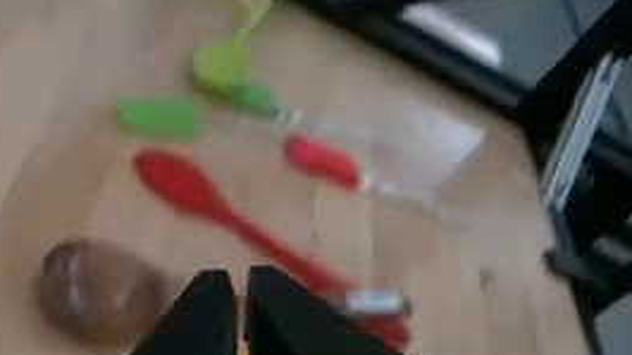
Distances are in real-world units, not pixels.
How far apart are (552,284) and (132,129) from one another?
35.1cm

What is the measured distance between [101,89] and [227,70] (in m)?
0.113

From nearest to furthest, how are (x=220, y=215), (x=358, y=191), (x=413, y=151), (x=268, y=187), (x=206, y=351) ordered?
(x=206, y=351) < (x=220, y=215) < (x=268, y=187) < (x=358, y=191) < (x=413, y=151)

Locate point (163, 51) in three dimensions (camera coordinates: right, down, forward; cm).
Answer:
(-11.5, -9.5, 56.7)

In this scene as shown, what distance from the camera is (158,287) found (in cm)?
38.8

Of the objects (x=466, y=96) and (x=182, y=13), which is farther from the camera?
(x=466, y=96)

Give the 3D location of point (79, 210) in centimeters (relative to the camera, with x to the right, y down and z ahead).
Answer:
(-13.0, 1.9, 41.2)

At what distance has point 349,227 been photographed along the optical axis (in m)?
0.543

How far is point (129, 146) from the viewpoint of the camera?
0.472 meters

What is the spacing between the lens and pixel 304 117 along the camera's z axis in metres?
0.612

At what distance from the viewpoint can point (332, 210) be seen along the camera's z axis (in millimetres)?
546

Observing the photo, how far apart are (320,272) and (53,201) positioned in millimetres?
169

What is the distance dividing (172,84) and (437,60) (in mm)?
331

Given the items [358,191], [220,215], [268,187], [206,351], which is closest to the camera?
[206,351]

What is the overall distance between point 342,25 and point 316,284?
1.162ft

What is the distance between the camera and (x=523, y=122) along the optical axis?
82.3 centimetres

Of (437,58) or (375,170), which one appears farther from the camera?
(437,58)

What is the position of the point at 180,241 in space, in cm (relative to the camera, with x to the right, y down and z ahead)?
(-7.9, 3.7, 44.1)

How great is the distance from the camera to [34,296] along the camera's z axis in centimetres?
35.8

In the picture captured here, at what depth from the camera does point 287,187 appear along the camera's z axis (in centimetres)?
53.7

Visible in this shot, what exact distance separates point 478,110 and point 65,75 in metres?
0.444

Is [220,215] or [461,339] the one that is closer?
[220,215]

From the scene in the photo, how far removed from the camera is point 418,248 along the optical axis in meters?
0.571
